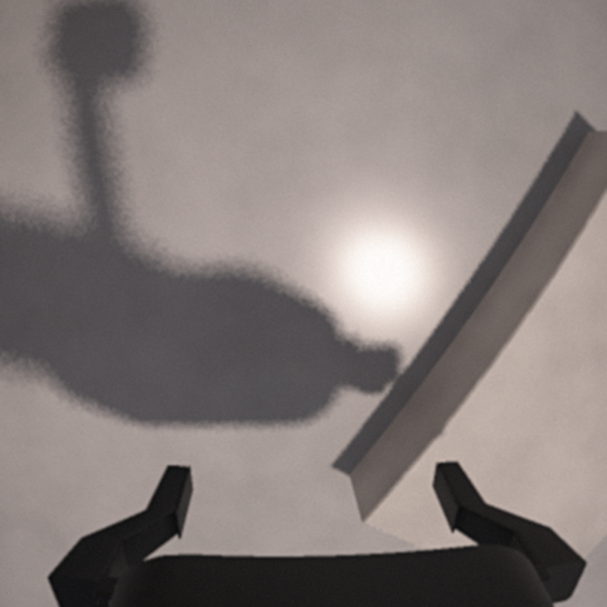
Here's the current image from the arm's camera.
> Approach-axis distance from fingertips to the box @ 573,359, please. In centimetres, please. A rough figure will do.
2 centimetres
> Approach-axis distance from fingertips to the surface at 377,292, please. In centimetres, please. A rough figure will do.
6 centimetres
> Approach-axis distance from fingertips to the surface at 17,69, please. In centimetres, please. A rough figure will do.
5 centimetres
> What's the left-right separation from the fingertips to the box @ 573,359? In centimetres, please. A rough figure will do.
10 centimetres right
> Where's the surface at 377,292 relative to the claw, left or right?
right
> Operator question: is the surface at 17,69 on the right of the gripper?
nope
